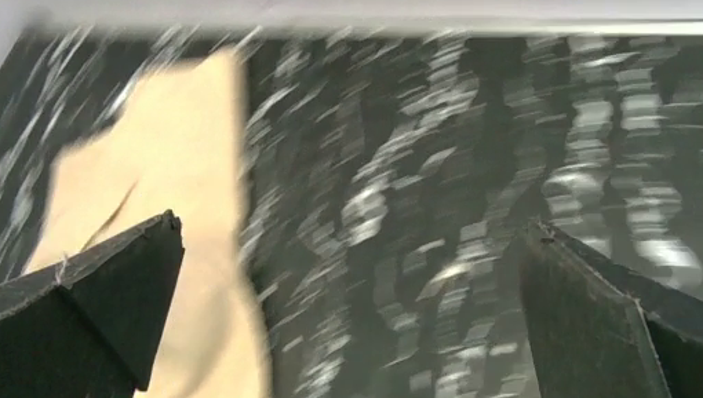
[INFO] closer to camera (the surface at (133, 351) vs the surface at (702, 322)): the surface at (702, 322)
[INFO] the surface at (233, 95) depth from viewpoint: 23.2 inches
[INFO] the surface at (665, 61) z-depth: 16.9 inches
[INFO] the surface at (597, 379) depth (from camera): 3.8 inches
[INFO] additional distance the surface at (266, 199) beyond the surface at (320, 333): 2.8 inches
